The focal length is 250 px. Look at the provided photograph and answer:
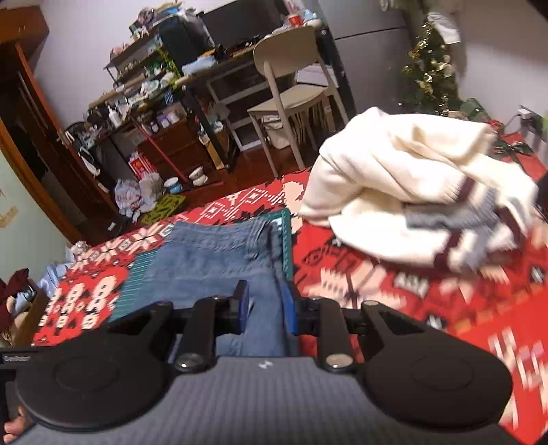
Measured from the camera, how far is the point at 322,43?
4.025ft

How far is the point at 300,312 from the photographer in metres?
0.089

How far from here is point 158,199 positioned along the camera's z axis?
77.78 inches

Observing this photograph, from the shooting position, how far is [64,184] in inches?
88.85

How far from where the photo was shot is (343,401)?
0.042 metres

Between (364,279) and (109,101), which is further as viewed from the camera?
(109,101)

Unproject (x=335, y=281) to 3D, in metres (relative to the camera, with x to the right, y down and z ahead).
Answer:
(0.070, 0.055, 0.238)

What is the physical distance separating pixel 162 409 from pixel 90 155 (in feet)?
7.699

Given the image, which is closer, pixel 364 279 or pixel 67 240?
pixel 364 279

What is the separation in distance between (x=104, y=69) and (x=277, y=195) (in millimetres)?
2232

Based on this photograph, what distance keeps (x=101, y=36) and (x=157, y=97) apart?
0.992m

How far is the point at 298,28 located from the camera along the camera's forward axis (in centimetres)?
76.9

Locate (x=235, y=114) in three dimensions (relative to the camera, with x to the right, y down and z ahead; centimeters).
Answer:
(-22.2, -84.3, 180.9)

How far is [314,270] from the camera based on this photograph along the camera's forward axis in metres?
0.260

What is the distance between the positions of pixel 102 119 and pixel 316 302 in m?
2.378

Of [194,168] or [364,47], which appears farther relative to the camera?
[194,168]

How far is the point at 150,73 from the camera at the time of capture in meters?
1.621

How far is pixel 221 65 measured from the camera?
131.3cm

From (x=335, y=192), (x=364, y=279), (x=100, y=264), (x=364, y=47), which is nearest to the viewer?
(x=364, y=279)

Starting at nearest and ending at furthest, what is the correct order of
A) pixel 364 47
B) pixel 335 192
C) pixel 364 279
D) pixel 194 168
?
pixel 364 279
pixel 335 192
pixel 364 47
pixel 194 168

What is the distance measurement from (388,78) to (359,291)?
5.078 feet

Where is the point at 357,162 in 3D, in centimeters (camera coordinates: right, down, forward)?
(8.4, -5.6, 21.6)

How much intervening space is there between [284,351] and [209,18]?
6.811 ft
